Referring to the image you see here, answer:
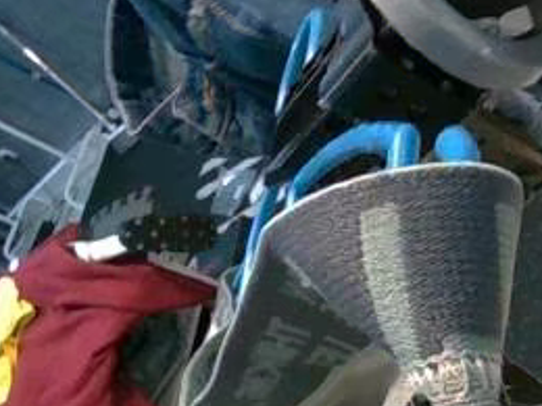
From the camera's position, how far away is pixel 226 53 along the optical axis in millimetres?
445

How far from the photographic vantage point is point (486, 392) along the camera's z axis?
85 millimetres

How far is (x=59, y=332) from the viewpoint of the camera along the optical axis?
147.1 cm

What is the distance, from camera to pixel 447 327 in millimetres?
86

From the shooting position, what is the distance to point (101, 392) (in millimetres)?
1344

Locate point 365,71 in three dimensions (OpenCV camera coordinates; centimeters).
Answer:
(2.6, -3.6, 23.2)

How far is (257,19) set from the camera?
0.430 meters

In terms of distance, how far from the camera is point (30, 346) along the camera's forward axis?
149.8 cm

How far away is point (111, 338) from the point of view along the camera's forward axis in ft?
4.602

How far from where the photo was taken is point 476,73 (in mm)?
217
